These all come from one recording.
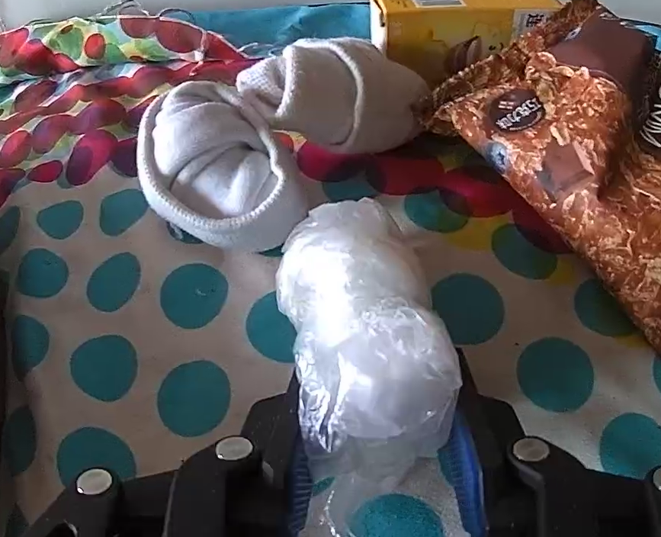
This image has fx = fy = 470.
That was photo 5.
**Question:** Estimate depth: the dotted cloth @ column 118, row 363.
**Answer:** 0.138 metres

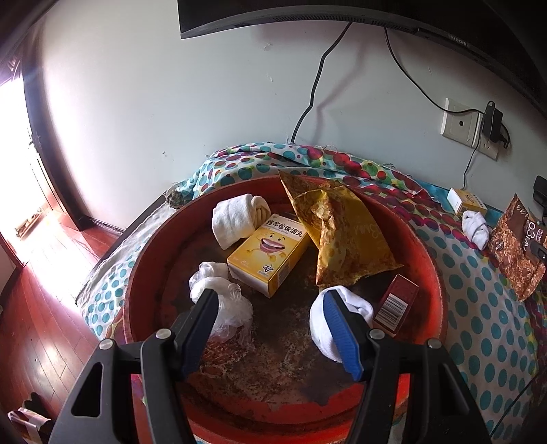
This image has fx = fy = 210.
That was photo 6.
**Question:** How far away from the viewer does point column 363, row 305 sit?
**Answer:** 0.138 metres

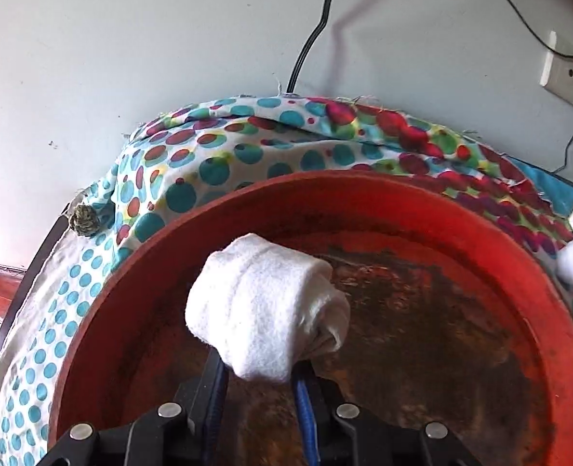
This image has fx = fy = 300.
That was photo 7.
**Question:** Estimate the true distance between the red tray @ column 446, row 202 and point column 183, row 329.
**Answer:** 0.196 metres

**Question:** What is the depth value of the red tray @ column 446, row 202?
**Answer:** 0.188 metres

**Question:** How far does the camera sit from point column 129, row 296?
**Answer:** 0.152 metres

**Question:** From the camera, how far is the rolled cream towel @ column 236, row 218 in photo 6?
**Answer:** 0.235 metres

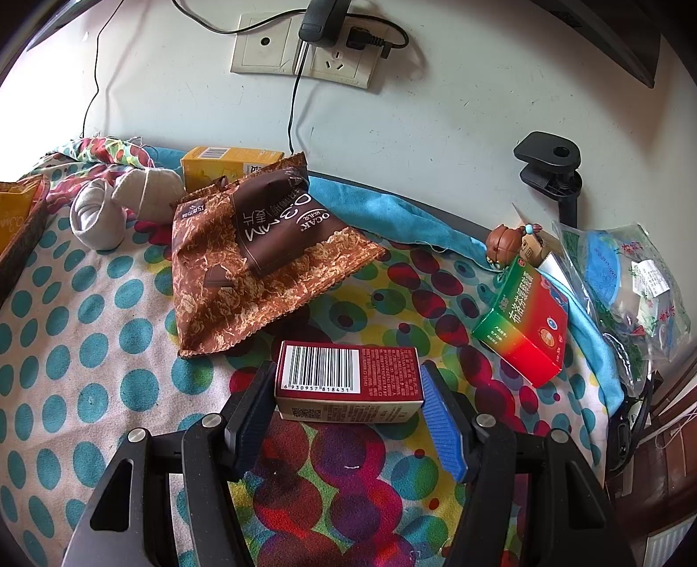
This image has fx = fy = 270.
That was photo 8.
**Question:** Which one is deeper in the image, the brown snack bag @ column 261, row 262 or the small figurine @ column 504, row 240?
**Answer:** the small figurine

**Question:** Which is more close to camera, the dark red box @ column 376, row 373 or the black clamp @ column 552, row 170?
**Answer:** the dark red box

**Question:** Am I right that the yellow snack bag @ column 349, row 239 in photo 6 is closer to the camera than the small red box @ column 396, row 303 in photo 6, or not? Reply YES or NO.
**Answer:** NO

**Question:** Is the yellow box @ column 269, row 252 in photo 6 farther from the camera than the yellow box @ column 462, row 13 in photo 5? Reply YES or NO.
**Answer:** YES

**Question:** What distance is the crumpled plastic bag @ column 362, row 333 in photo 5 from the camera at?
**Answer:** 0.093 metres

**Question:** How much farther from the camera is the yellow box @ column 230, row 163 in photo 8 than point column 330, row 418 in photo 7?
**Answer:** 0.121 metres

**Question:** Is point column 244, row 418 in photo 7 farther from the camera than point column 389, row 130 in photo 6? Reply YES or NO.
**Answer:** NO

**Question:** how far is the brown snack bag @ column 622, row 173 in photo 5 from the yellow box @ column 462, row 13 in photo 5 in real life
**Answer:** 0.094 metres

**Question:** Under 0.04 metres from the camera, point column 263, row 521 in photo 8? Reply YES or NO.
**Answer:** NO

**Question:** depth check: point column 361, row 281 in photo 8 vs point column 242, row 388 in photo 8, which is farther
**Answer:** point column 361, row 281 in photo 8

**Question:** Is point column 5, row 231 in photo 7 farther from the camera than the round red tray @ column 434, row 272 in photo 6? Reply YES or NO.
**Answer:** YES

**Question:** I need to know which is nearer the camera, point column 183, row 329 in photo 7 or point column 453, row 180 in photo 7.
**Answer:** point column 183, row 329 in photo 7

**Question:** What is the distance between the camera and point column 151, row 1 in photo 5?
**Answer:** 0.286 metres

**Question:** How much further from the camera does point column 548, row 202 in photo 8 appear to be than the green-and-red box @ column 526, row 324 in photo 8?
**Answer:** 0.132 metres

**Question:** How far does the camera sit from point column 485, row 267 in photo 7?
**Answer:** 0.186 metres

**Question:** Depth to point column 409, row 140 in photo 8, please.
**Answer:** 0.284 metres

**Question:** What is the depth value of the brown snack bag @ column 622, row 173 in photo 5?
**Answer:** 0.127 metres

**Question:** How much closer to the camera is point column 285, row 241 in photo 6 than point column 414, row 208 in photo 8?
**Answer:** 0.056 metres

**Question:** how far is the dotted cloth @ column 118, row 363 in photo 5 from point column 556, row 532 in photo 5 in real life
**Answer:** 0.131 metres

